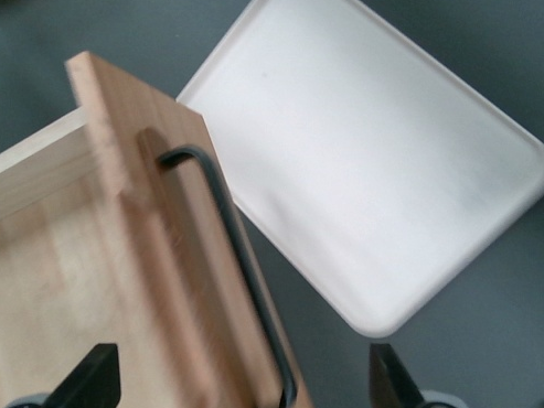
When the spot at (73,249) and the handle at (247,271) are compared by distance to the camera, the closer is the handle at (247,271).
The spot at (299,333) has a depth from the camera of 50 cm.
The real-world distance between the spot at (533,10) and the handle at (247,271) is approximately 43 cm.
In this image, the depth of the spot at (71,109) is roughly 62 cm.
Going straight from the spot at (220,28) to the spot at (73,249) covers 34 cm.
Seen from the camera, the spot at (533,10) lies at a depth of 44 cm.
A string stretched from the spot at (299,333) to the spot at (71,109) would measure 45 cm.
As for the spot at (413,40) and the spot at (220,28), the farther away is the spot at (220,28).
